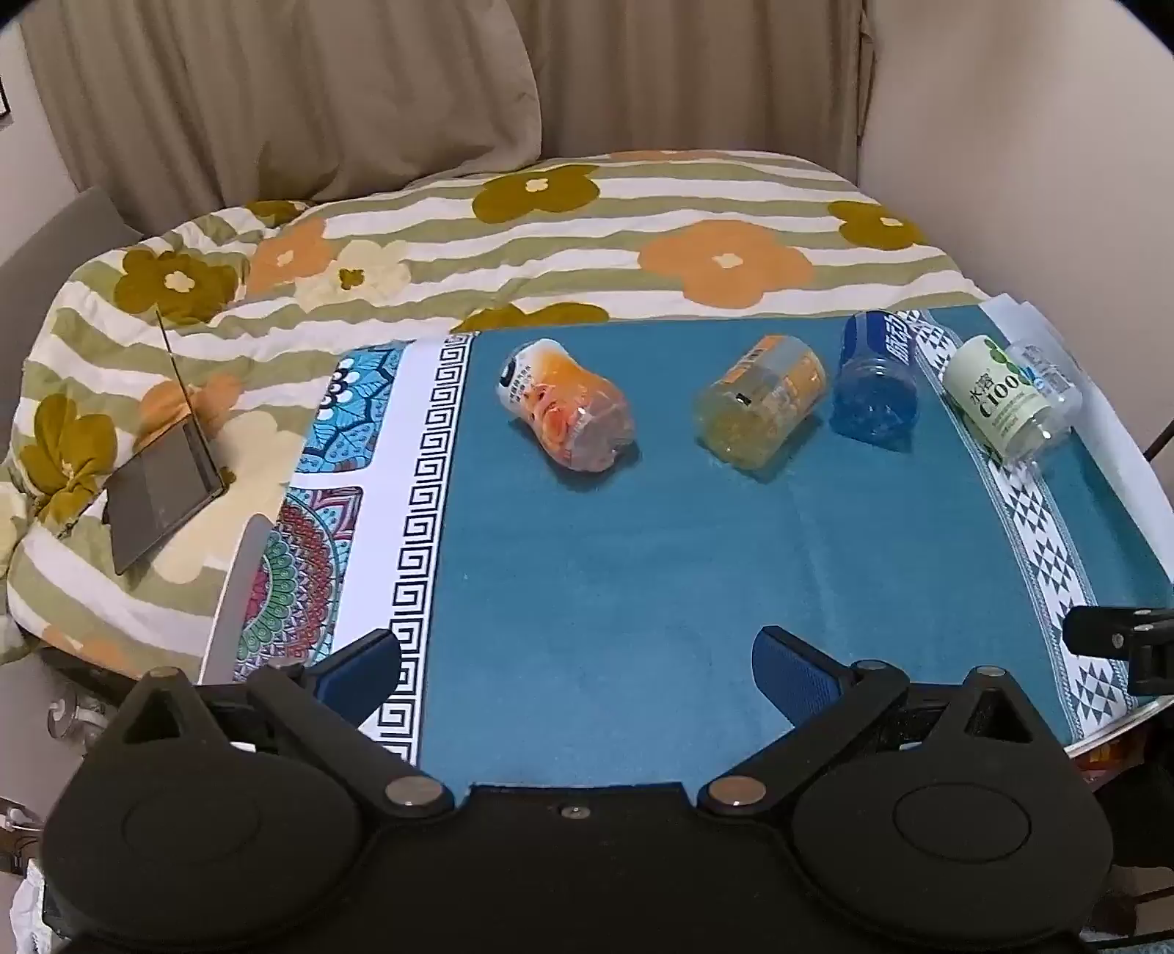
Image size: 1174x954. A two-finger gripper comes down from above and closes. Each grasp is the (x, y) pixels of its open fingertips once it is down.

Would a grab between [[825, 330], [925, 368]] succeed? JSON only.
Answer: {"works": true}

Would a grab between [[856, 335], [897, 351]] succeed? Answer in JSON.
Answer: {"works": false, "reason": "too_narrow"}

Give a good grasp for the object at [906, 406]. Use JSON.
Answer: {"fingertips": [[825, 356], [920, 388]]}

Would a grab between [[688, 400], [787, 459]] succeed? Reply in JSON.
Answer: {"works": true}

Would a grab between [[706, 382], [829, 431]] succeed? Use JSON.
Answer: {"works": true}

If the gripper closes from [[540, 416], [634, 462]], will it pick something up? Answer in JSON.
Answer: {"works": false, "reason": "finger_hits_object"}

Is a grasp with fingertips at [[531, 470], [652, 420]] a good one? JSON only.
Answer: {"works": true}

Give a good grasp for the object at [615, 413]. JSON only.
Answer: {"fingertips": [[508, 436], [632, 400]]}

